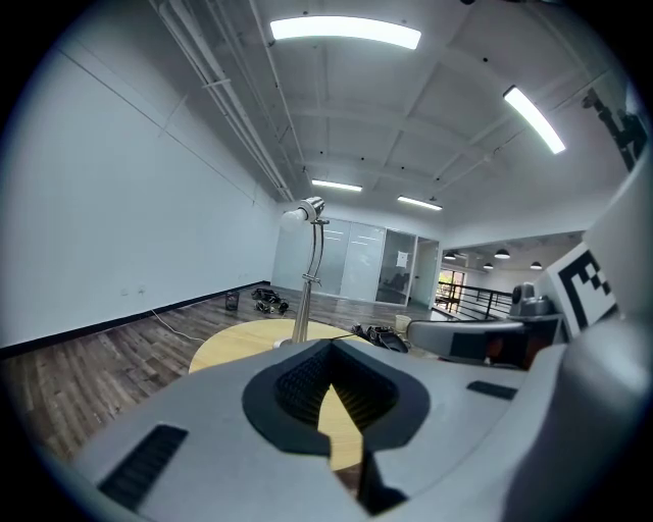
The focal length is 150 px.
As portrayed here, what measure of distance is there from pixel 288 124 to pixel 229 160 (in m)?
1.55

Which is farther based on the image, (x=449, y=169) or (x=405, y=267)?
(x=405, y=267)

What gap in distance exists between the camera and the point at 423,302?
487.8 centimetres

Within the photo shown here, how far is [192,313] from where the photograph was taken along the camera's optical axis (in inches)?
66.07

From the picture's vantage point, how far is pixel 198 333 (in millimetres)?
1324

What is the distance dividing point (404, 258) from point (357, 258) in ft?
5.16

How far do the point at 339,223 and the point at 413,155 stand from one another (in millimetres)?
2842

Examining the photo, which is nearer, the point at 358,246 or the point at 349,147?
the point at 349,147

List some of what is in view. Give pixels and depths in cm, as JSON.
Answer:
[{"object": "lamp", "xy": [303, 311], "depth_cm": 41.3}]

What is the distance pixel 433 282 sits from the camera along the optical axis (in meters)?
4.69

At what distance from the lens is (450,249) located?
14.138ft

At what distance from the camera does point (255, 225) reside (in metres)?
3.68

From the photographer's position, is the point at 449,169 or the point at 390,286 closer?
the point at 449,169

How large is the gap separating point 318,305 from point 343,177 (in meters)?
3.81

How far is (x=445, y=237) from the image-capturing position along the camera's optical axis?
454.9 centimetres

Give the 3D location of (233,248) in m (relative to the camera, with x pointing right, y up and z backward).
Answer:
(-2.007, 0.290, -2.931)

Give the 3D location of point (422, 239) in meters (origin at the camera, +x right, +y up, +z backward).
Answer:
(3.239, 0.791, -4.786)

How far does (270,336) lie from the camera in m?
0.52
